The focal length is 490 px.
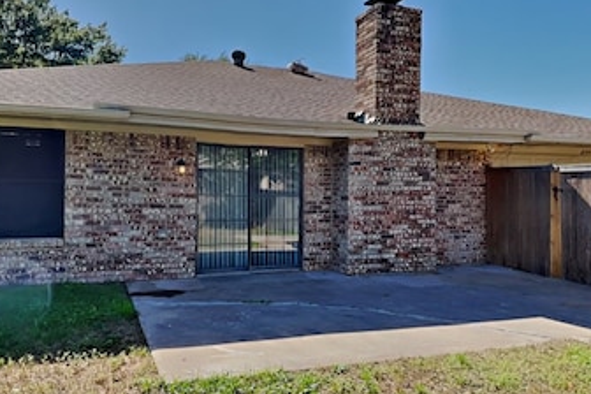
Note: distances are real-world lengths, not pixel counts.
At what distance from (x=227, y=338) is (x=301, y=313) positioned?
127 centimetres

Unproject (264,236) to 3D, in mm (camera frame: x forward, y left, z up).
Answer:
(8501, 566, -668)

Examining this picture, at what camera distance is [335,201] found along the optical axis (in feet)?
28.7

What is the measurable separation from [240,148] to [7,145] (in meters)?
3.57

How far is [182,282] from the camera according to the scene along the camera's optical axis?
24.2ft

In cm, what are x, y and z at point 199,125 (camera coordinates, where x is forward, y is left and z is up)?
(704, 143, 106)

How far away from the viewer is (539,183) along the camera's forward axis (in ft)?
29.6

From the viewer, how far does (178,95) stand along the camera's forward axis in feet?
25.8

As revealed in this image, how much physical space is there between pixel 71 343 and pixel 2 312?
5.12ft

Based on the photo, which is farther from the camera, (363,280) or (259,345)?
(363,280)

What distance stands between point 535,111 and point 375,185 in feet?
21.0

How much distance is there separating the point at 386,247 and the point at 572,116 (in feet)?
23.6

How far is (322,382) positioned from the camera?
3.81 metres

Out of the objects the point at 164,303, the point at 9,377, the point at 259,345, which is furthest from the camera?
the point at 164,303

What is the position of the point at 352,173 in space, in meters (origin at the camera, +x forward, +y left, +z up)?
(8.33, -0.92, 0.42)

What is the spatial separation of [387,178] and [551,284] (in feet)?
9.76

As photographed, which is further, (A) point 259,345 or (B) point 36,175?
(B) point 36,175

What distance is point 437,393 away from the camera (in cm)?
375

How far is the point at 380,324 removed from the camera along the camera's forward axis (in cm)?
558

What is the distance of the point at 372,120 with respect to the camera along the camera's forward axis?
842 cm

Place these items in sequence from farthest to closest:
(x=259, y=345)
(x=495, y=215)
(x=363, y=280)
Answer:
1. (x=495, y=215)
2. (x=363, y=280)
3. (x=259, y=345)

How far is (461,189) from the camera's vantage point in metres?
9.82

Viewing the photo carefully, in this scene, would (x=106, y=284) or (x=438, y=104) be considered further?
(x=438, y=104)
